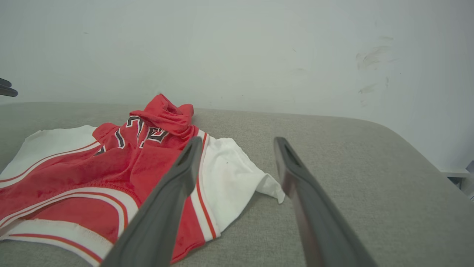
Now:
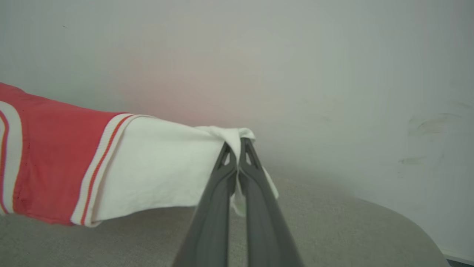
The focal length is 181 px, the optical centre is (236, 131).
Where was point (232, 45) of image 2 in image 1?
[232, 25]
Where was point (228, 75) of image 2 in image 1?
[231, 50]
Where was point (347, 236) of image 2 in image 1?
[340, 130]
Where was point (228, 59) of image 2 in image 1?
[230, 37]
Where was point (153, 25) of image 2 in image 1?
[171, 20]
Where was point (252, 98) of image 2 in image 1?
[252, 65]
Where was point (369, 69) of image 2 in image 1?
[332, 25]
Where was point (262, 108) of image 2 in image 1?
[261, 72]
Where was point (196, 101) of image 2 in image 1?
[208, 76]
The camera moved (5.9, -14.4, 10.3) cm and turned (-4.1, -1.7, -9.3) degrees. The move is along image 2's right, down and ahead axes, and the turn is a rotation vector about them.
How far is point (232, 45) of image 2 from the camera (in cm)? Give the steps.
Match in image 1: (232, 25)
Lens distortion: small
Without the rotation = (232, 25) rotated by (4.1, 1.7, 9.3) degrees = (256, 8)
Shift in y = 8 - 45 = -37 px
Pixels from centre = 8 - 131 = -123 px
Depth = (focal length * move down - pixels from centre * move ahead) / shift = (181 * (-14.4) - (-123) * 10.3) / (-37) = (-2606.4 - (-1266.9)) / (-37) = -1339.5 / (-37) = 36.2 cm
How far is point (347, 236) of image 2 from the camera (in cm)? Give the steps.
Match in image 1: (340, 130)
Lens distortion: small
Without the rotation = (340, 130) rotated by (4.1, 1.7, 9.3) degrees = (347, 135)
Shift in y = 135 - 236 = -101 px
Pixels from centre = 135 - 131 = 4 px
Depth = (focal length * move down - pixels from centre * move ahead) / shift = (181 * (-14.4) - 4 * 10.3) / (-101) = (-2606.4 - 41.2) / (-101) = -2647.6 / (-101) = 26.2 cm
